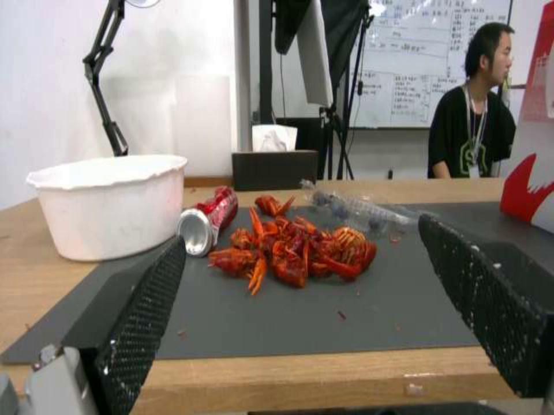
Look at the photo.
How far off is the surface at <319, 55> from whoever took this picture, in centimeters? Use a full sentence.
The surface at <319, 55> lies at roughly 127.9 centimeters from the camera.
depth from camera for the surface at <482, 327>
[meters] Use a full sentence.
The range from the camera to the surface at <482, 327> is 0.085 meters.
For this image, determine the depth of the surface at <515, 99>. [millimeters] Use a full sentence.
The surface at <515, 99> has a depth from the camera of 2556 millimeters.
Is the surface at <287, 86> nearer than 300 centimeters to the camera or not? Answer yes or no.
yes
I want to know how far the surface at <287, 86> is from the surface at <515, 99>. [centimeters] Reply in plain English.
Straight-line distance, the surface at <287, 86> to the surface at <515, 99>: 208.4 centimeters.
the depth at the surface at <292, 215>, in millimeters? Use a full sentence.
The estimated depth of the surface at <292, 215> from the camera is 579 millimeters.
